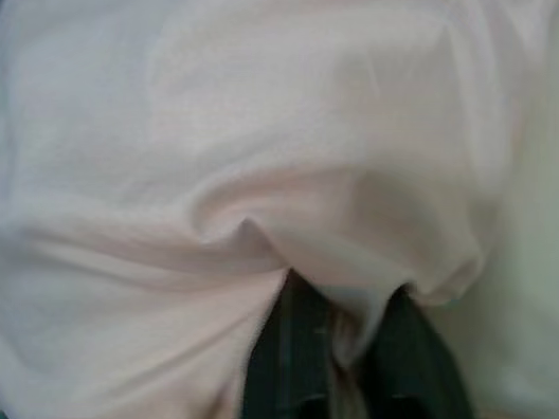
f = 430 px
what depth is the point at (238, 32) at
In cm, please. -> The point at (238, 32) sits about 9.9 centimeters away.
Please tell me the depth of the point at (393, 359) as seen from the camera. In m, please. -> Depth: 0.068 meters.
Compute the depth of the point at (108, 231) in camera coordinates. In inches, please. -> 4.0 inches from the camera.
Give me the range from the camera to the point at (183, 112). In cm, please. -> Looks like 9.6 centimeters.
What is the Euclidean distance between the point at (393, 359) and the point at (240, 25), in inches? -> Somewhere around 3.1 inches.
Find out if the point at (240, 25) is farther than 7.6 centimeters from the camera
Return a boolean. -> True
